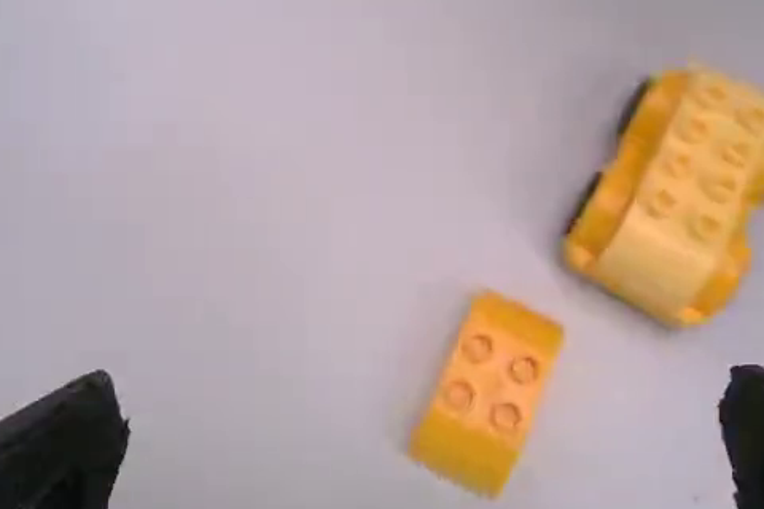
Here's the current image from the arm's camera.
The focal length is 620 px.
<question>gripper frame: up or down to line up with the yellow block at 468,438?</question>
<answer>down</answer>
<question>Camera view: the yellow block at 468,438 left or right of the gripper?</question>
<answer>right</answer>
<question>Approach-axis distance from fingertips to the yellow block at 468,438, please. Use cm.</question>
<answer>around 6.8 cm</answer>
